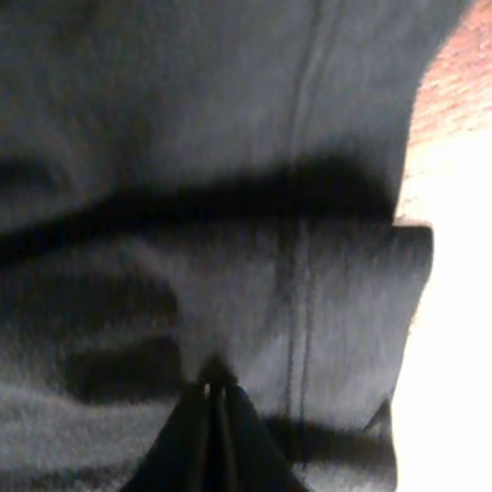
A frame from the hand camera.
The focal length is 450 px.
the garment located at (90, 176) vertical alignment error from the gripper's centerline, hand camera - 43 millimetres up
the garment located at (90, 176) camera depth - 100 millimetres
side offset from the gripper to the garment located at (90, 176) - 28 millimetres to the left
